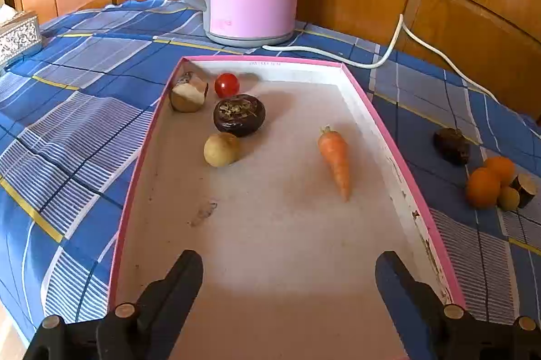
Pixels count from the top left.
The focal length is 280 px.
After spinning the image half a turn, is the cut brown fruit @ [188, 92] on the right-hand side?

yes

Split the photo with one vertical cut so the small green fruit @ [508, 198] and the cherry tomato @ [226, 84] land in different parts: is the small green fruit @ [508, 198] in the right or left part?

right

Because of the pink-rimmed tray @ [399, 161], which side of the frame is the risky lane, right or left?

right

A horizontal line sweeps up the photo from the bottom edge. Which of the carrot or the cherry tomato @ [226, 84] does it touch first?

the carrot

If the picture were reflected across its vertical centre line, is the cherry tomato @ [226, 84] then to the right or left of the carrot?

right

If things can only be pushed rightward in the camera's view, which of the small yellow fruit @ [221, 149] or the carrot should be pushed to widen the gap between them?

the carrot

